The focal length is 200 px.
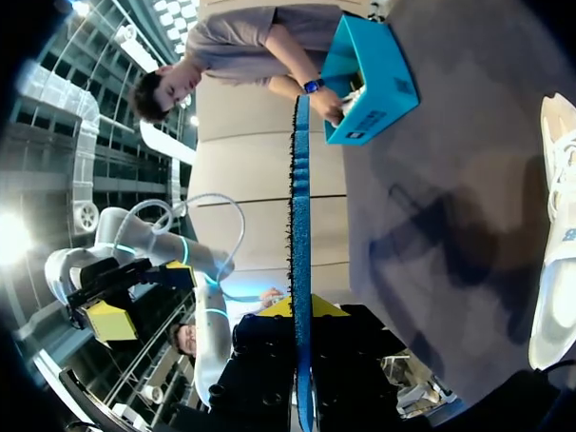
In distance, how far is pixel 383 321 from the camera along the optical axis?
570 mm

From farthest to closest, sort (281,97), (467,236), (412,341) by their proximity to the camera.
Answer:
(281,97)
(412,341)
(467,236)

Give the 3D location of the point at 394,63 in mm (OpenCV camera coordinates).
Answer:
(244, -370, 323)

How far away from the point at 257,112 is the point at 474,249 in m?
1.944

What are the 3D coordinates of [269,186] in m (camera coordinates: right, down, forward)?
(-0.157, -0.244, 1.671)

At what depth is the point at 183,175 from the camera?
20.285 ft

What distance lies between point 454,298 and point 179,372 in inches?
292.61

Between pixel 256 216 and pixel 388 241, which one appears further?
pixel 256 216

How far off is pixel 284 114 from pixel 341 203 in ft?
3.296

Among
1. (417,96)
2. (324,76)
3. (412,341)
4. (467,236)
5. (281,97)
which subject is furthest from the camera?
(281,97)

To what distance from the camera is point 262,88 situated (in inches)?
64.30

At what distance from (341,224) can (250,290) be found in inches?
45.63

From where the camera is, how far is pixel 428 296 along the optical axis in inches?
14.02

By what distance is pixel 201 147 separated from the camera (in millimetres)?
1786

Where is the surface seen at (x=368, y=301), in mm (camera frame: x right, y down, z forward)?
(320, 344, 709)

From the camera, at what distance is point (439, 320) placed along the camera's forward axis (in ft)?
0.991

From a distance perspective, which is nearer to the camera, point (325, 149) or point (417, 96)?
point (417, 96)

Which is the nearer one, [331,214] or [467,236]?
[467,236]

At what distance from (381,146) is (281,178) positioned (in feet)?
3.938

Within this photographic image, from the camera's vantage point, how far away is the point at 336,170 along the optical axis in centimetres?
171.3

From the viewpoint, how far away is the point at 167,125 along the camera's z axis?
5.008 m

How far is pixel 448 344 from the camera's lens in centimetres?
25.5

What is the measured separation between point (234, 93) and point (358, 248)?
1769 millimetres
